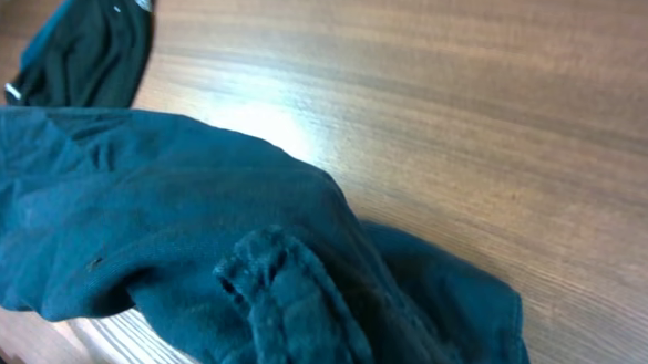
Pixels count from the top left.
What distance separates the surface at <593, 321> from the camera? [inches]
Around 10.9 inches.
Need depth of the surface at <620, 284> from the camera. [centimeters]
Around 27.6 centimeters.
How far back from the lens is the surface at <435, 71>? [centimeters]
Around 35.7 centimeters.
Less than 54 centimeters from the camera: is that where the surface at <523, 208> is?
Yes.
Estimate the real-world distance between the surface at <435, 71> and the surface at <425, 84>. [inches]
Around 0.6 inches.
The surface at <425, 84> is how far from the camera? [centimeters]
Around 35.7 centimeters.
